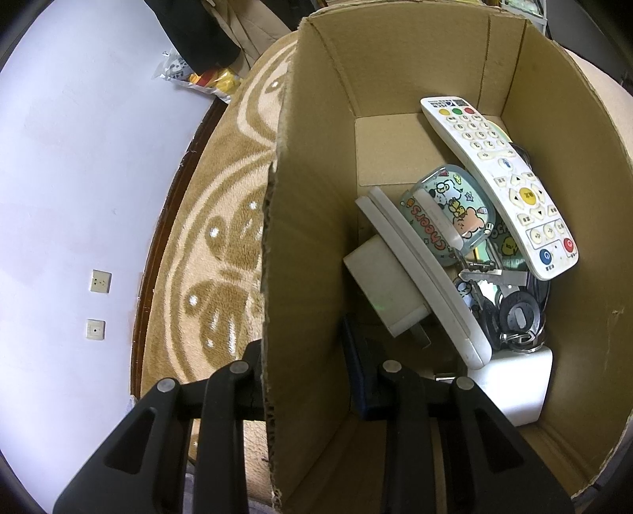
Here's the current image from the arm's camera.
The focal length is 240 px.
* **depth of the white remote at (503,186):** 96 millimetres
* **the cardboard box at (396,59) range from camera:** 114 millimetres
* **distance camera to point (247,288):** 211 millimetres
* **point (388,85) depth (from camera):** 139 millimetres
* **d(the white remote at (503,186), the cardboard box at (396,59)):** 105 millimetres
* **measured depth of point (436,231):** 113 millimetres
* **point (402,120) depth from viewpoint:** 167 millimetres
